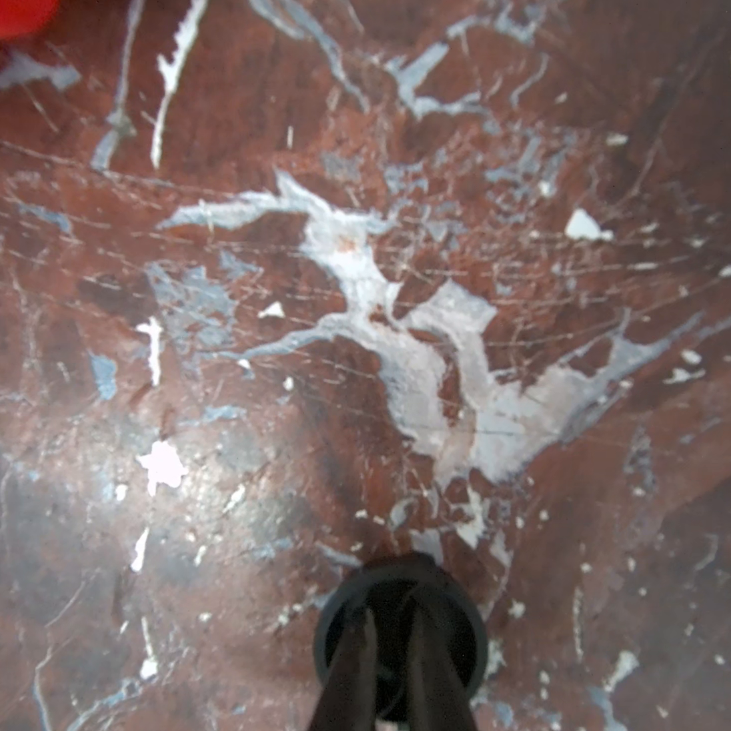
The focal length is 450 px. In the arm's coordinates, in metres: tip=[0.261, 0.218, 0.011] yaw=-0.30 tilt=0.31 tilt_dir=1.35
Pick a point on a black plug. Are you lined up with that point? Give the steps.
Black plug: at (474, 636)
Going straight down, the gripper lands at: (391, 624)
Error right in the picture ≈ 0.018 m
Error up in the picture ≈ -0.001 m
Picture right, in the arm's axes = (cos(yaw), sin(yaw)) = (cos(-0.30), sin(-0.30)) = (0.955, -0.296)
Picture up, in the arm's axes = (-sin(yaw), cos(yaw)) = (0.296, 0.955)
Move = error right × picture right + error up × picture up = 0.018 × (0.955, -0.296) + (-0.001) × (0.296, 0.955) = (0.017, -0.006) m
Goal = tip + move = (0.261, 0.218) + (0.017, -0.006) = (0.278, 0.212) m
Length of the move = √(0.017² + (-0.006)²) = 0.018 m
Lined up (within 0.02 m)? 0.018 < 0.02, so yes
